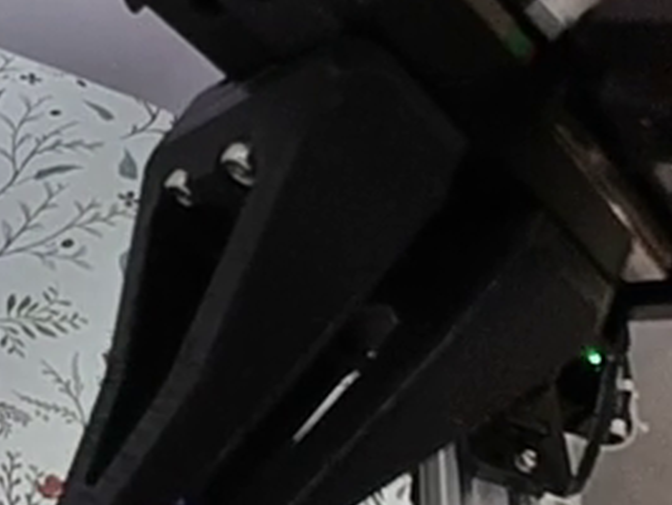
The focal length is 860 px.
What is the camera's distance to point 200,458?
101 millimetres

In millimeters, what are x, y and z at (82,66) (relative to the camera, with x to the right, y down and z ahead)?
(-190, -142, 623)

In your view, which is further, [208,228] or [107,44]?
[107,44]

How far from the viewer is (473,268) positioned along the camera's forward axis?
0.114m

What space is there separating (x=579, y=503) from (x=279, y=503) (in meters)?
0.377

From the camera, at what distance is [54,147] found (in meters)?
0.491

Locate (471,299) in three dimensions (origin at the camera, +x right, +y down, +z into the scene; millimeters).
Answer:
(17, 6, 110)

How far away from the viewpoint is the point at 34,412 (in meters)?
0.338

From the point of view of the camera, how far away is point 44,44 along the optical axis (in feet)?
2.009

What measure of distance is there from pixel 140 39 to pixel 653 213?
53.8 centimetres

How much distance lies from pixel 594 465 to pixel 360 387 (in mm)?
403

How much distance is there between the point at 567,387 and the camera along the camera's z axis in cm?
50.1

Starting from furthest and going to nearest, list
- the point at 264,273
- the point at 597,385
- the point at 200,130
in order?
1. the point at 597,385
2. the point at 200,130
3. the point at 264,273

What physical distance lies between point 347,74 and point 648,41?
0.038m

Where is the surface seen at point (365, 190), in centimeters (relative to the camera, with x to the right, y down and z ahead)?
(0.3, -0.7, 10.2)

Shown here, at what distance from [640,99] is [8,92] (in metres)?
0.506

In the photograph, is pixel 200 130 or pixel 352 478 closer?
pixel 352 478

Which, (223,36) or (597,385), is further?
(597,385)

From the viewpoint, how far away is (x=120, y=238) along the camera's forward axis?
0.452 metres

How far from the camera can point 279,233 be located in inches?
3.92

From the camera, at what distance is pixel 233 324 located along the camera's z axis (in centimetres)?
10.0

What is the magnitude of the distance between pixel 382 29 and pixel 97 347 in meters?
0.314

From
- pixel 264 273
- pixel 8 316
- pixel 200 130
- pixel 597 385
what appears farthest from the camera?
pixel 597 385
